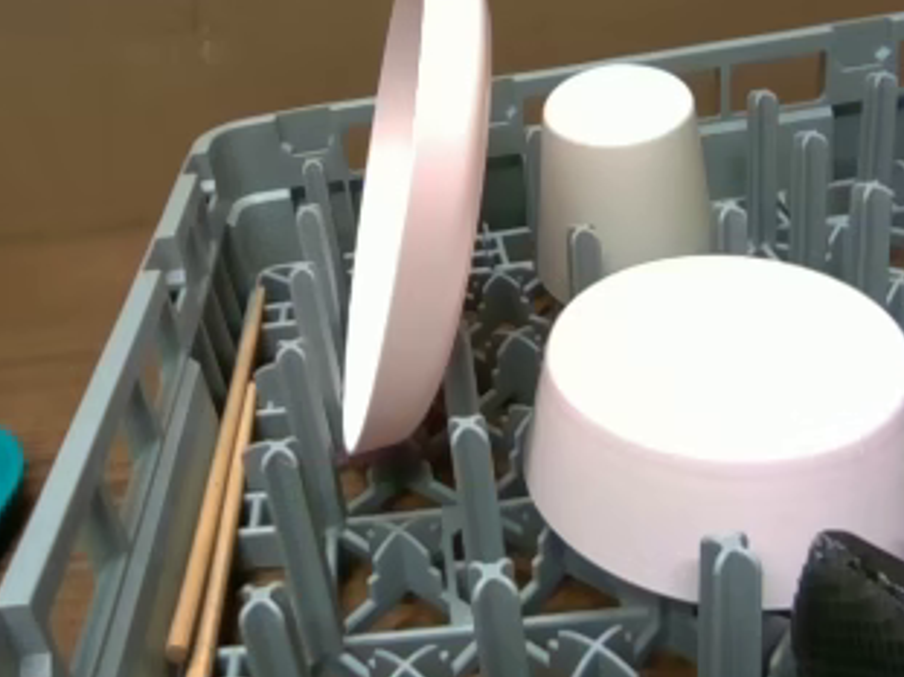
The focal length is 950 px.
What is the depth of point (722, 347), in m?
0.264
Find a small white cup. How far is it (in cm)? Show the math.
Pixel: (623, 152)
Opposite edges: (539, 183), (704, 183)
Size in the image = 704 - 539 = 165 px
Real size ≈ 6.3 cm
Depth = focal length · real size / size in the image = 950 · 6.3 / 165 = 36.3 cm
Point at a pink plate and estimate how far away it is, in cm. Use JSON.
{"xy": [422, 184], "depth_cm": 25.3}
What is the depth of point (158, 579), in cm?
28.7
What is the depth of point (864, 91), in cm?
46.9
